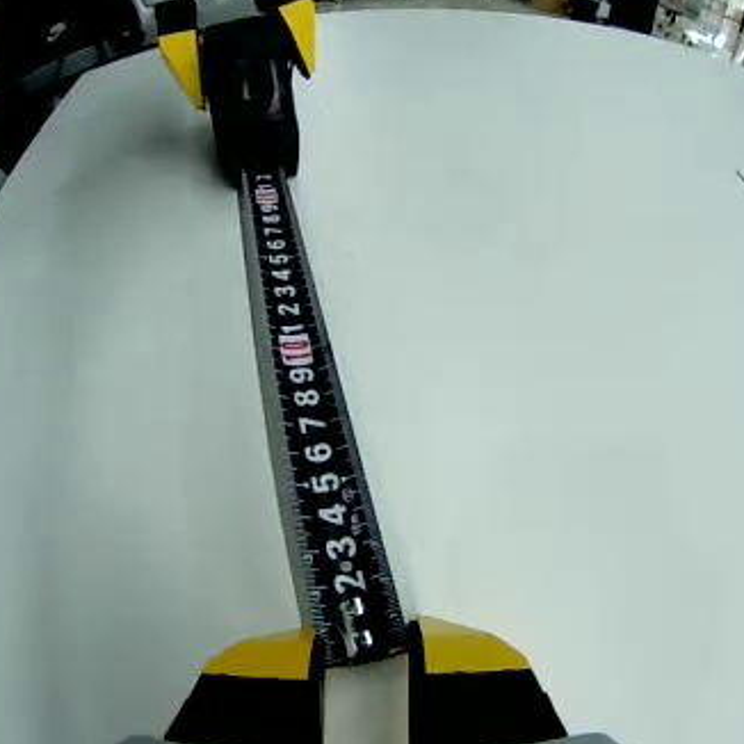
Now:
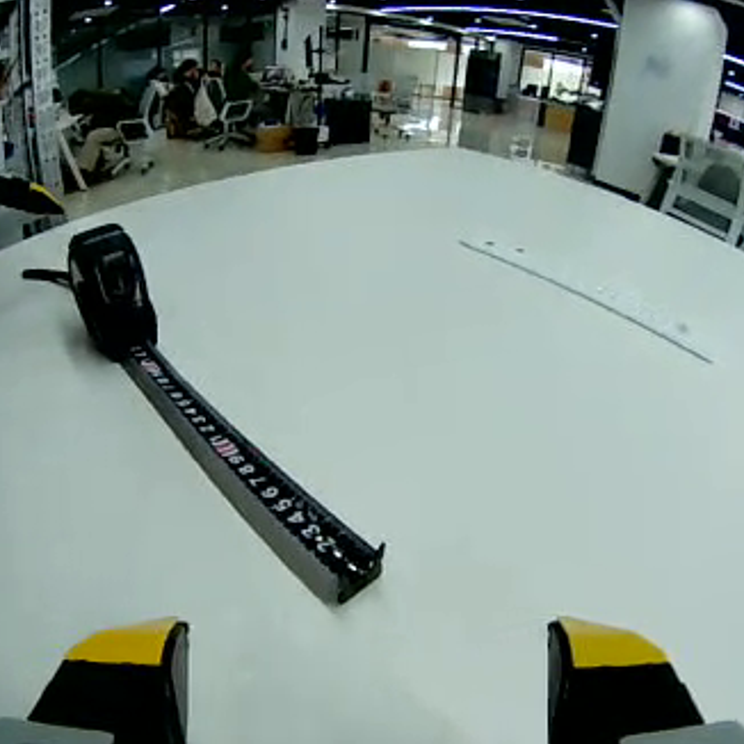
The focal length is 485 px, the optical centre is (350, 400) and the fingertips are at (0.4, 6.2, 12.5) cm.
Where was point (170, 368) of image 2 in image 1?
[290, 209]
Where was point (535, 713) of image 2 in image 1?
out of view
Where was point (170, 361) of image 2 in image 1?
[294, 201]
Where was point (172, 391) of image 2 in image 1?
[273, 238]
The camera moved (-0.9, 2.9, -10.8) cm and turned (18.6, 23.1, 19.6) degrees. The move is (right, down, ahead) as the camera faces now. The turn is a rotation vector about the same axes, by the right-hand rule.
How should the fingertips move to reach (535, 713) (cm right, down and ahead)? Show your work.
Same point in image 1: out of view, so can't triangulate
Depth by eye ≈ 15.2 cm
Right of the camera ≈ 7.3 cm
Down from the camera ≈ 12.3 cm
Offset = (right, down, depth) − fingertips = (7.3, 12.3, 15.2) − (0.4, 6.2, 12.5) = (6.9, 6.1, 2.7) cm
If I closed now, would that point be between the fingertips? no
